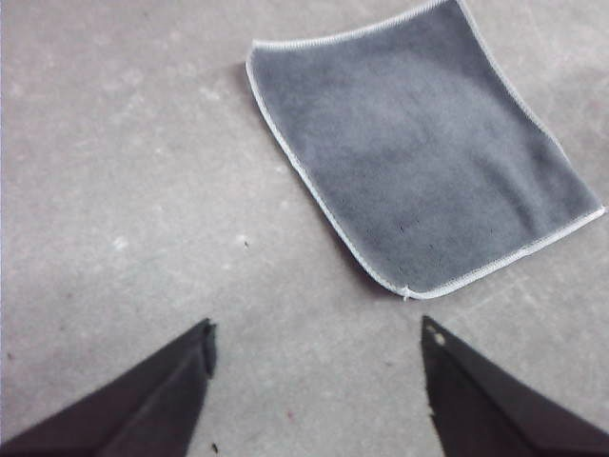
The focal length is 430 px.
[request] Can you tell how far point 508,410 is from the camera?
[reply] 8.0 cm.
[request] Estimate depth: point 209,367.
[reply] 12.1 cm.
[request] Tell me the distance from the viewpoint to point 357,341.
[reply] 27.9 cm.
[request] Is point 124,26 further away from the camera than point 37,327?
[reply] Yep.
